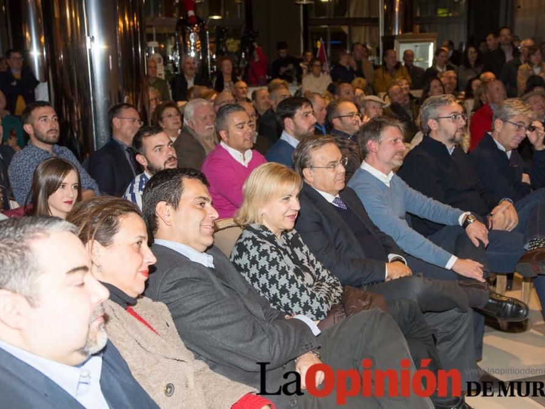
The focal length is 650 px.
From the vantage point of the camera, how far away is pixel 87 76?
13.9 feet

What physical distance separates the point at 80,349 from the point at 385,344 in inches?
47.0

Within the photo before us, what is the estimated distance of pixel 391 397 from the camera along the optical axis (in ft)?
6.86

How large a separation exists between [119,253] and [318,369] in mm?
773

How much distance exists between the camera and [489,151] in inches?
156

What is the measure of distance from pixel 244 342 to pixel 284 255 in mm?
543

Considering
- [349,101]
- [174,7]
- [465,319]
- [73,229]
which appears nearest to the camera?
[73,229]

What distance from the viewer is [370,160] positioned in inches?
134

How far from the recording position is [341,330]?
2268 millimetres

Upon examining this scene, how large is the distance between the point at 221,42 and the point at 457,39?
7704mm

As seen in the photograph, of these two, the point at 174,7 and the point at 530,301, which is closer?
the point at 530,301

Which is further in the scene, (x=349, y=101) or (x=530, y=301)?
(x=349, y=101)

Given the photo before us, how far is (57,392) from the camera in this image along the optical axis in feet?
3.91

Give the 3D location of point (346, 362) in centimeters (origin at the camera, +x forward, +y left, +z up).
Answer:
(222, -25, -54)

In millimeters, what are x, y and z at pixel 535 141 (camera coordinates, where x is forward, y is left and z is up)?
(4290, -1753, 417)

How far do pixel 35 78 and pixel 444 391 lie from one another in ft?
24.1

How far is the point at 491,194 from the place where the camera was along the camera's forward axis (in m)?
3.93

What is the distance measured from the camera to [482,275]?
3029mm

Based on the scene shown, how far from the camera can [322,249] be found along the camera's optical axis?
279 centimetres

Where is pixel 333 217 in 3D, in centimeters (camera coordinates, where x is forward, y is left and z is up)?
(294, -28, -6)

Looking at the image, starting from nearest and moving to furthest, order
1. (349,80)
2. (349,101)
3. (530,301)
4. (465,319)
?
1. (465,319)
2. (530,301)
3. (349,101)
4. (349,80)

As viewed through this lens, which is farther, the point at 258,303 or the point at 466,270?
the point at 466,270

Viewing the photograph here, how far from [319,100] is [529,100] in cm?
181
